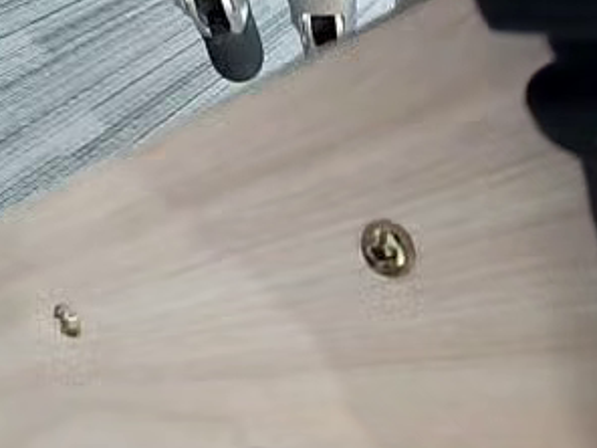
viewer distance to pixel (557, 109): 61 millimeters.
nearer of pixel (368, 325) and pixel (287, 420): Pixel (368, 325).
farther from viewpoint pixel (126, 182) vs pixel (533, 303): Pixel (126, 182).
